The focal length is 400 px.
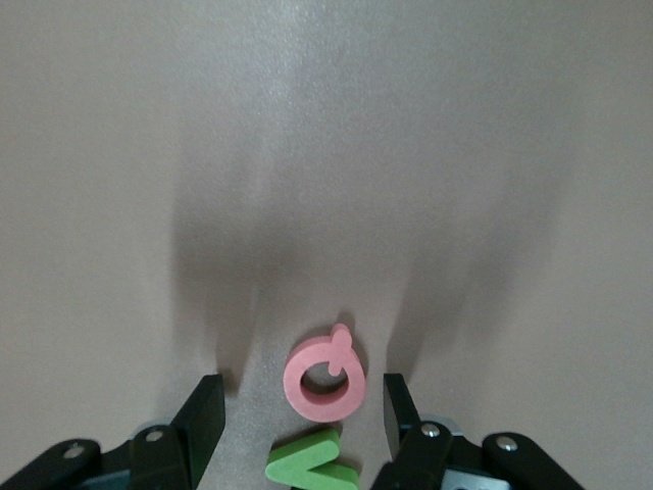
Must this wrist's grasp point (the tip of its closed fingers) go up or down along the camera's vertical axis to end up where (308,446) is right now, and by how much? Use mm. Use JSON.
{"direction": "down", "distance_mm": 20}

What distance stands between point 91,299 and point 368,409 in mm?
120

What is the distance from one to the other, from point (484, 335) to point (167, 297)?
12.7 centimetres

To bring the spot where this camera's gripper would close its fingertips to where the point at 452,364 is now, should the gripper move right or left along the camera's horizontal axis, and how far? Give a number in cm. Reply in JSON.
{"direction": "right", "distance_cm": 6.1}

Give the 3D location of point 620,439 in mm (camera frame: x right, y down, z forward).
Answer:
(124, 82, 166)

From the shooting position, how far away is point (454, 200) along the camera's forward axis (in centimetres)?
15.0

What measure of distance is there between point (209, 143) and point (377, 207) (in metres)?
0.07

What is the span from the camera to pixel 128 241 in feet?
0.50

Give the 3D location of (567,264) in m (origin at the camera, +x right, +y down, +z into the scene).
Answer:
(0.094, 0.007, 0.154)

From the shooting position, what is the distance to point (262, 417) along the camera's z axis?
0.16 m

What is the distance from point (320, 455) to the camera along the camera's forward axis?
0.16m

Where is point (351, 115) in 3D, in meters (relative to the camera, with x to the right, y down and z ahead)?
(0.008, -0.048, 0.146)

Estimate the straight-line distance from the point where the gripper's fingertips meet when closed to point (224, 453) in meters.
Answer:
0.04

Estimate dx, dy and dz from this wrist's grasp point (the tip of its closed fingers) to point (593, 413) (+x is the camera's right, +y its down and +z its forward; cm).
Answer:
(12.2, 1.0, 0.0)

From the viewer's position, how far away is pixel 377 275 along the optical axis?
0.15 m

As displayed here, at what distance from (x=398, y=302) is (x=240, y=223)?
69 mm

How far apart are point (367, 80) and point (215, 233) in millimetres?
80

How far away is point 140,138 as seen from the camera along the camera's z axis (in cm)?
14.6

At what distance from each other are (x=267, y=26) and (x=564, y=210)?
0.13 m

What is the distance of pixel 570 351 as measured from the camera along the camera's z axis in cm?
16.0

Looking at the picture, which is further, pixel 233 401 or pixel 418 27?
pixel 233 401

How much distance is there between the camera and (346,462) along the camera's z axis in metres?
0.17

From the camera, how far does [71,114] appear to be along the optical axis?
0.14m
